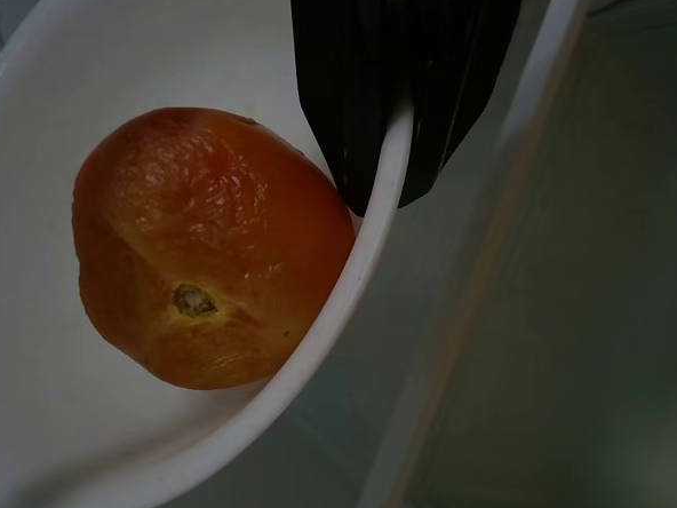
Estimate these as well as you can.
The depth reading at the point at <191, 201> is 8.6 centimetres.
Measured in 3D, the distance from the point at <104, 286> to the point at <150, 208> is 2.3 centimetres.
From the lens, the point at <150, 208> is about 8.6 centimetres away.
